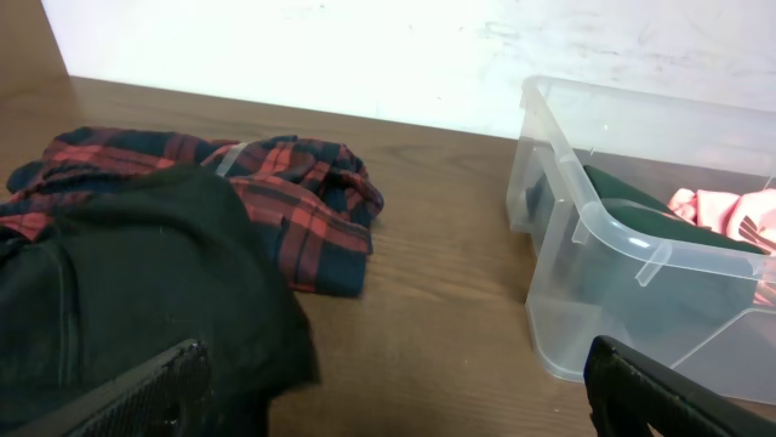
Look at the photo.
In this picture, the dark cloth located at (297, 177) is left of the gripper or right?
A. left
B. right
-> A
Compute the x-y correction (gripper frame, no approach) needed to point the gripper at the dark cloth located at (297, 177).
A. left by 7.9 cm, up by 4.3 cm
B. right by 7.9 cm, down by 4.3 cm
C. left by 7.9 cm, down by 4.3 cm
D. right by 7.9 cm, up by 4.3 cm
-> C
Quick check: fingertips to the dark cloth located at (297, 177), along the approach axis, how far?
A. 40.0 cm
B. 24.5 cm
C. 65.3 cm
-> B
